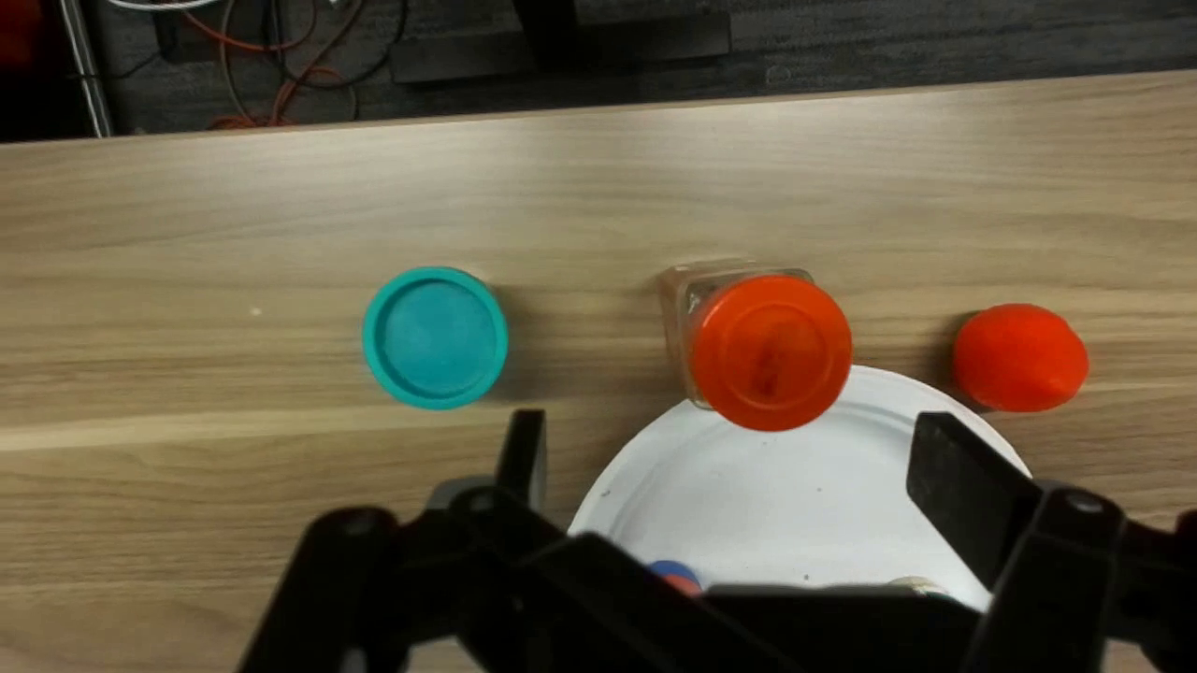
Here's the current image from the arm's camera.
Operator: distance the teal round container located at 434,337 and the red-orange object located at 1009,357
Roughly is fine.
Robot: About 0.21 metres, straight-line.
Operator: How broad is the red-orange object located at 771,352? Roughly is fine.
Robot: 0.04 metres or so.
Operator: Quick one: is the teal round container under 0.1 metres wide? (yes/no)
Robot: yes
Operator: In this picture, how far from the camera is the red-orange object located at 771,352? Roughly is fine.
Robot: Roughly 0.19 metres from the viewpoint.
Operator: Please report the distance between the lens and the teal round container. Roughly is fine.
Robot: Approximately 0.25 metres.
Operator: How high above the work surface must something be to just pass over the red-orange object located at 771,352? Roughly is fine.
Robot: Its top is 0.11 metres up.
